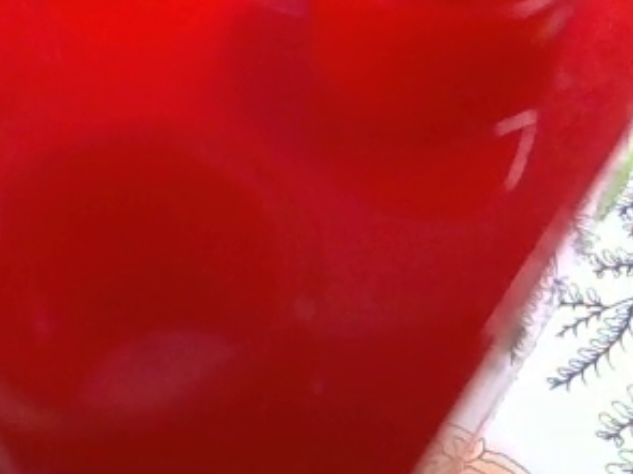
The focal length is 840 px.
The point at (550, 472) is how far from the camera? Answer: 15.0 centimetres
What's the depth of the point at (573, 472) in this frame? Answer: 15.0 centimetres
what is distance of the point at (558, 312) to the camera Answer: 16.6 centimetres
